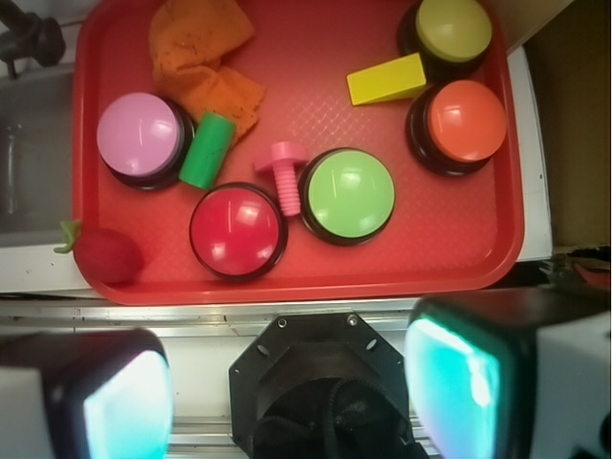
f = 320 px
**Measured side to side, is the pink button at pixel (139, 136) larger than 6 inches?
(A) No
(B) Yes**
A

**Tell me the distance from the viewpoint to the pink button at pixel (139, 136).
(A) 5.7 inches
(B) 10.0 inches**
B

